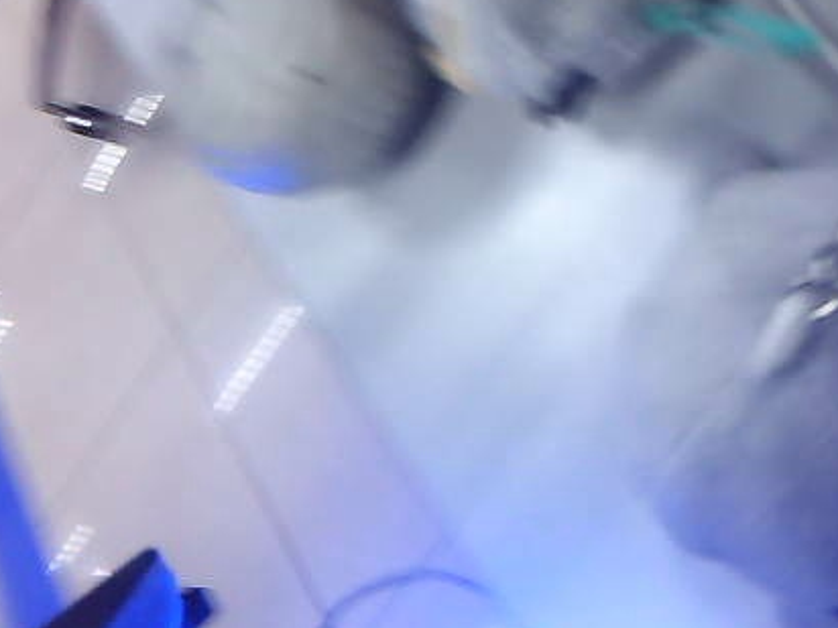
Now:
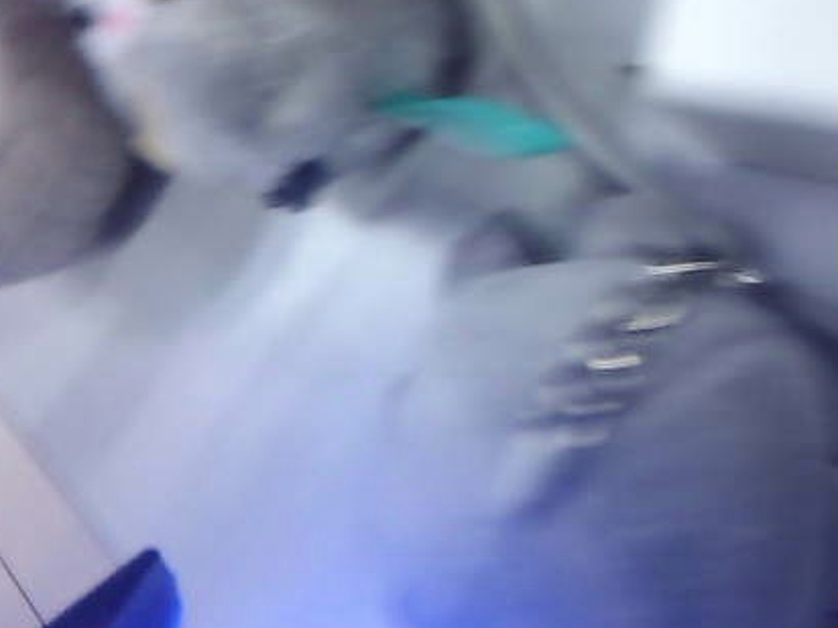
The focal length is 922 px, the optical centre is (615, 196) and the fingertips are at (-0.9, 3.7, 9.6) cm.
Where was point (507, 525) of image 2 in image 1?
[758, 391]
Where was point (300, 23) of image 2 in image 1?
out of view
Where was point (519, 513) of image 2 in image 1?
[770, 380]
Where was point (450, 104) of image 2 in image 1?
[713, 18]
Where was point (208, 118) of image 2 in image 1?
[507, 26]
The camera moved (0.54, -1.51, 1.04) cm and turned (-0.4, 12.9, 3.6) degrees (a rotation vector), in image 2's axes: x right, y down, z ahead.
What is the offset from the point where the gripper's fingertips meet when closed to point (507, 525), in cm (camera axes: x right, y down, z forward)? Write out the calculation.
Match in image 1: (758, 391)
Lens distortion: small
With the camera's turn undone = (758, 391) rotated by (0.4, -12.9, -3.6) degrees = (561, 379)
Parallax in y = 379 - 525 = -146 px
Pixels from centre = 379 - 196 = 183 px
Depth = (focal length * move down - pixels from centre * move ahead) / parallax = (922 * (-1.51) - 183 * 1.04) / (-146) = (-1392.22 - 190.32) / (-146) = -1582.54 / (-146) = 10.8 cm
Right of the camera = (x - centre x) * depth / focal length = (507 - 615) * 10.8 / 922 = -1.3 cm
Down from the camera = (y - centre y) * depth / focal length = (525 - 196) * 10.8 / 922 = 3.9 cm
Offset = (right, down, depth) - fingertips = (-1.3, 3.9, 10.8) - (-0.9, 3.7, 9.6) = (-0.4, 0.2, 1.2) cm
Between the fingers? maybe
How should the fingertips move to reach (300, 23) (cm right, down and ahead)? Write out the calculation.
Match in image 1: out of view, so can't triangulate
Depth by eye ~ 13.2 cm
Right of the camera = (x - centre x) * depth / focal length = (300 - 615) * 13.2 / 922 = -4.5 cm
Down from the camera = (y - centre y) * depth / focal length = (23 - 196) * 13.2 / 922 = -2.5 cm
Offset = (right, down, depth) - fingertips = (-4.5, -2.5, 13.2) - (-0.9, 3.7, 9.6) = (-3.6, -6.2, 3.6) cm
Between the fingers? no
